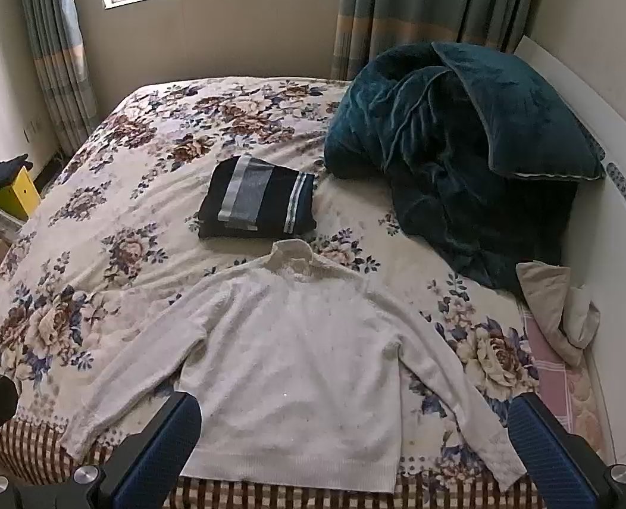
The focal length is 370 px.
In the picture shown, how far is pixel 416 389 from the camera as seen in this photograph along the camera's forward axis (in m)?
0.71

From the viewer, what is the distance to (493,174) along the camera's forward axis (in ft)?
3.04

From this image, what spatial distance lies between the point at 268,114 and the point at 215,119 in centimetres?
21.7

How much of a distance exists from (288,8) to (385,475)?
2.01 meters

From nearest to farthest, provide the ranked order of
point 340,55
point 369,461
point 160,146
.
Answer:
point 369,461 → point 160,146 → point 340,55

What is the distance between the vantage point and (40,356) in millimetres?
729

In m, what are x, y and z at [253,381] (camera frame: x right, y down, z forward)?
(-0.123, 0.253, 0.705)

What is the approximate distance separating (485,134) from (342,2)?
3.445 ft

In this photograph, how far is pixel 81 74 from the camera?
1765mm

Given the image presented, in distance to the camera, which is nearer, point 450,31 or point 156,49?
point 450,31

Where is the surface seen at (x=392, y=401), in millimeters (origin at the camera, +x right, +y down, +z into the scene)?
(155, 293, 682)

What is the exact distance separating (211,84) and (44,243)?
1.09 meters

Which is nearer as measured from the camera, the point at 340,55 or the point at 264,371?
the point at 264,371

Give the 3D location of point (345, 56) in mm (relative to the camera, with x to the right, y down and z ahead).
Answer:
(137, -999, 1658)

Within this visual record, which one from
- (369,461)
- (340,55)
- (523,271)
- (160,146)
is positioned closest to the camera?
(369,461)

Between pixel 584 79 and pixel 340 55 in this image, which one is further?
pixel 340 55

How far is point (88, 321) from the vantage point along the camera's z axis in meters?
0.81

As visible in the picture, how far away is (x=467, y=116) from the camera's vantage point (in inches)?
38.71

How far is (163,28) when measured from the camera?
68.91 inches

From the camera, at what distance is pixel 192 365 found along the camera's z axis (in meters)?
0.73

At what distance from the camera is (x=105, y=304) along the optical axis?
836 mm

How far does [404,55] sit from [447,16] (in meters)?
0.53

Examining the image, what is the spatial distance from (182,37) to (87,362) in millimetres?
1869
